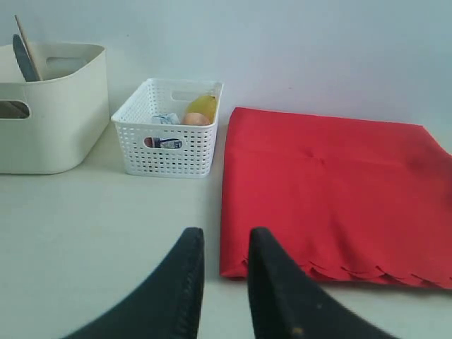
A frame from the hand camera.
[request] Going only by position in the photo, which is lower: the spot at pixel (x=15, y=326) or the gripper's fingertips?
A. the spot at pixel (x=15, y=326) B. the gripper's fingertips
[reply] A
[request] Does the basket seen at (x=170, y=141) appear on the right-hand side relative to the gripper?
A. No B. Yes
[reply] A
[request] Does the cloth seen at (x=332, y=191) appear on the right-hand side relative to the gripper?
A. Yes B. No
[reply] A
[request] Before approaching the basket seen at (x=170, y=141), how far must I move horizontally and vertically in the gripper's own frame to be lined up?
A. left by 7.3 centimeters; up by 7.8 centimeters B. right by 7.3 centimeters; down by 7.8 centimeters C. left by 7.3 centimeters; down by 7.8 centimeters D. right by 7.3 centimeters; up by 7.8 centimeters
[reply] C
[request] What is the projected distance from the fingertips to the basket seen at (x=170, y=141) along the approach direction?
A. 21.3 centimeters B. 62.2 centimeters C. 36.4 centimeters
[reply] C
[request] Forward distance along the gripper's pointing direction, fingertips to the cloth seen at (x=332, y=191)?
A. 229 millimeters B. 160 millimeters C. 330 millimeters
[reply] C
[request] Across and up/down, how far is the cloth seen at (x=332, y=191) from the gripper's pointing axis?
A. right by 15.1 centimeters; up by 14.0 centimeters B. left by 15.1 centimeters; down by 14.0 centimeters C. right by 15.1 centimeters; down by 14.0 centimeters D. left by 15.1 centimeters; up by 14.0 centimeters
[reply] C
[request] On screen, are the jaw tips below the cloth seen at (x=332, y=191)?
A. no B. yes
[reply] B
